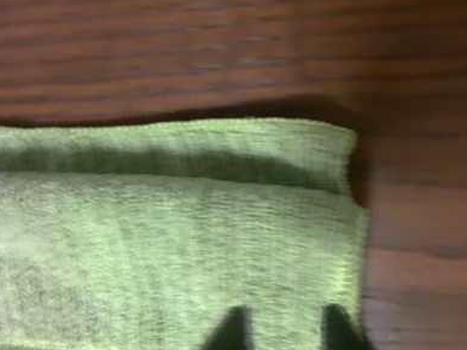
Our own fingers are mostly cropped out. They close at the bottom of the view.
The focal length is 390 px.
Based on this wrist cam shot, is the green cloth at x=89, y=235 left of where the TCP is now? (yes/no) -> Yes.
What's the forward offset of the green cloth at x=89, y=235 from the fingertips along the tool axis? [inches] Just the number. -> 1.7
